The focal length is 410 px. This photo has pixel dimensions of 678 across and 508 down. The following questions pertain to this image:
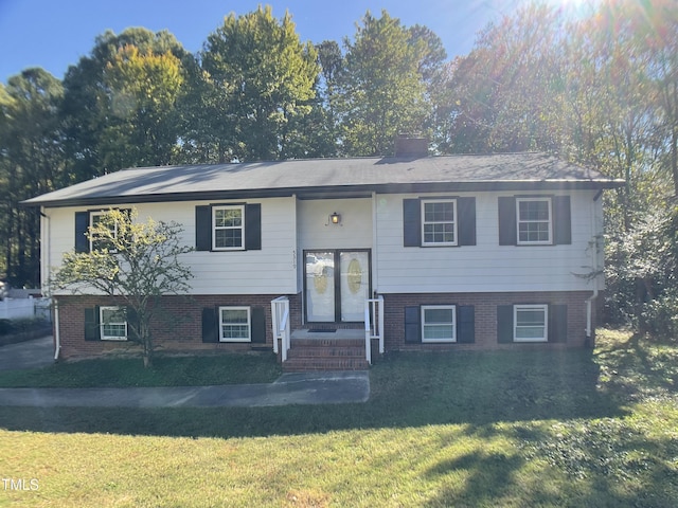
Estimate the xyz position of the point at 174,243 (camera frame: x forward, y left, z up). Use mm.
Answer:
(10125, 4091, 250)

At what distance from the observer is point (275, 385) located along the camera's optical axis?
7789mm

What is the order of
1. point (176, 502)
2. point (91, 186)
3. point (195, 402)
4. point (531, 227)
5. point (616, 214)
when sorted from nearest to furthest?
point (176, 502)
point (195, 402)
point (531, 227)
point (91, 186)
point (616, 214)

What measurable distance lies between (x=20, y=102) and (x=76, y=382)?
24.9 m

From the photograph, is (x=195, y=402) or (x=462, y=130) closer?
(x=195, y=402)

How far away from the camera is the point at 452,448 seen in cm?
485

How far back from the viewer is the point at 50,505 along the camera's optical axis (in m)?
3.83

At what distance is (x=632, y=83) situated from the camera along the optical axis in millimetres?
12359

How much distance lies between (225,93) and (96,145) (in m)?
9.90

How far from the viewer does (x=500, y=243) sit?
945cm

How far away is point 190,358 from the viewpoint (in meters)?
9.84

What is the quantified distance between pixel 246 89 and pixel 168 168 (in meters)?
10.8

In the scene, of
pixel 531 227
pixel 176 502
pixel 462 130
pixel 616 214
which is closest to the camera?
pixel 176 502

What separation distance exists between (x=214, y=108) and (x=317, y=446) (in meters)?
21.2

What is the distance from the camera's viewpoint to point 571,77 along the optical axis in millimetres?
15453

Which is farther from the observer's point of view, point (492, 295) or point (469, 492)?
point (492, 295)

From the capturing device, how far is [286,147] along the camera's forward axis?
23172mm

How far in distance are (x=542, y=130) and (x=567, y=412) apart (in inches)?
671

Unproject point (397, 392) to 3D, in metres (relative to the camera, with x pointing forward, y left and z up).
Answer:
(7.02, -1.01, -2.38)

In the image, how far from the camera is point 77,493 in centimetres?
405

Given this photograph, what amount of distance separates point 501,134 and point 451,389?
1846 cm

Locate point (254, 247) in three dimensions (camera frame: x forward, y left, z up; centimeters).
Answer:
(1002, 207, 17)

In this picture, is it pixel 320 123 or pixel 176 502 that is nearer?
pixel 176 502
